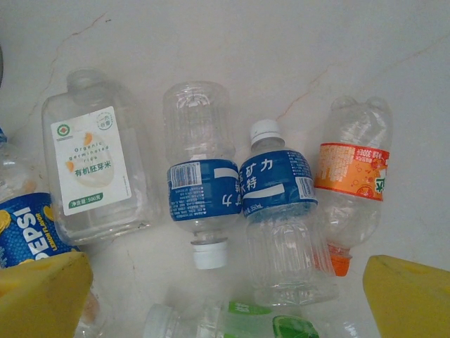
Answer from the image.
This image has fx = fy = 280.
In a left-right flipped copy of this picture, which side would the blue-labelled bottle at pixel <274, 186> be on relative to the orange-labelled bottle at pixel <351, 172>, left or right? Right
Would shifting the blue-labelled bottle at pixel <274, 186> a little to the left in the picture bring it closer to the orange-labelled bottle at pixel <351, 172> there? No
